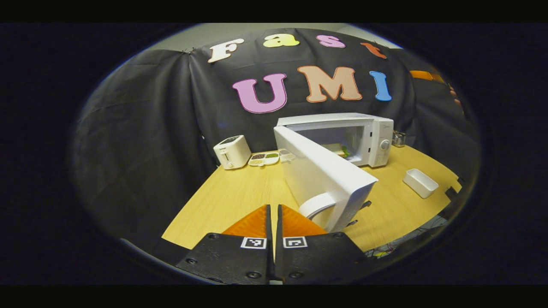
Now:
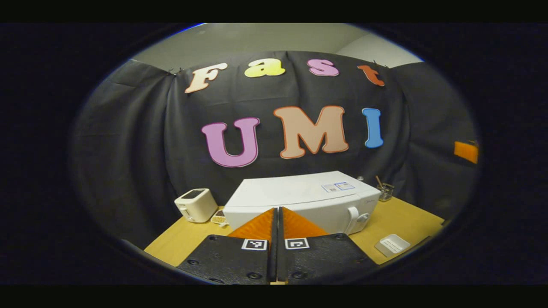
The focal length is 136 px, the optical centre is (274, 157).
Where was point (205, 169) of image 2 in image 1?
[236, 119]
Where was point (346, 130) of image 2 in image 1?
[358, 85]
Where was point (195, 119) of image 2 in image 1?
[225, 79]
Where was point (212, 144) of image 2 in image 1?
[244, 96]
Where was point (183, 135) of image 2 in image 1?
[215, 92]
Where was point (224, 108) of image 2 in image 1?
[252, 69]
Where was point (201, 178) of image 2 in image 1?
[234, 127]
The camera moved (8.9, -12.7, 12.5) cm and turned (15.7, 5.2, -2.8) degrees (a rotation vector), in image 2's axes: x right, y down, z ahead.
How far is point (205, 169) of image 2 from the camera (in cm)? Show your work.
In image 1: (236, 119)
Lens distortion: too large to triangulate
Depth: about 64.3 cm
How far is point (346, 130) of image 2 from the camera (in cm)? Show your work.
In image 1: (358, 85)
Lens distortion: too large to triangulate
Depth: about 62.6 cm
